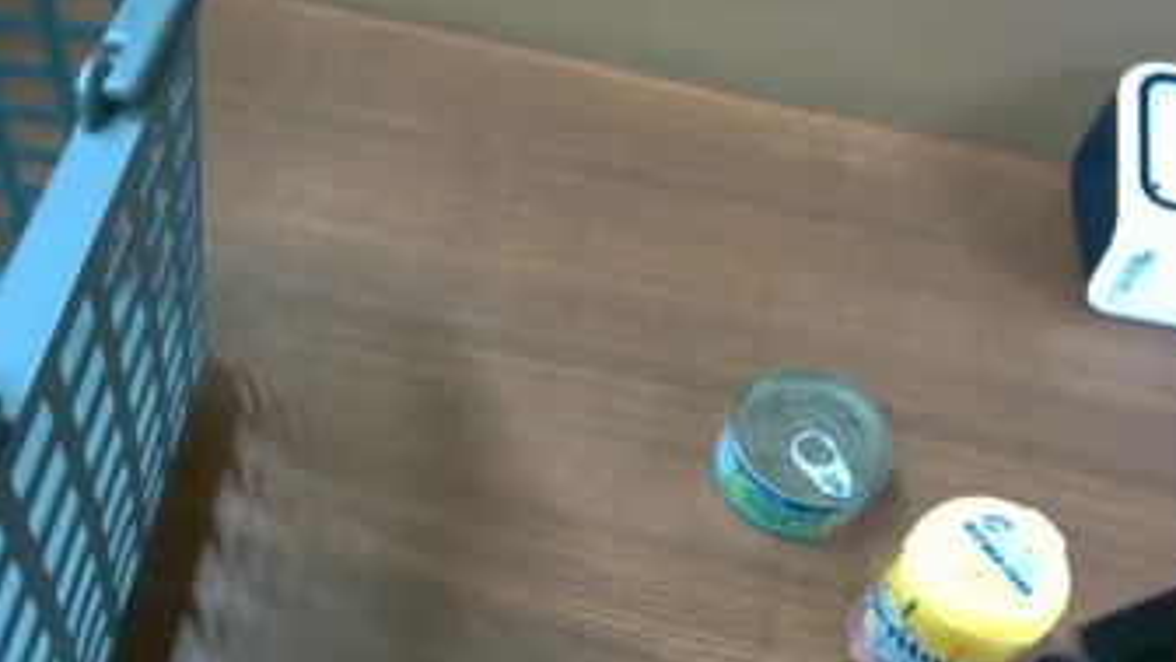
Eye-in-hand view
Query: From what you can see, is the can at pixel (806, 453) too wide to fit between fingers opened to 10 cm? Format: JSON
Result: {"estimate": false}
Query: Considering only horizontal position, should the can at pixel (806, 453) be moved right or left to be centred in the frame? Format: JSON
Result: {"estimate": "left"}
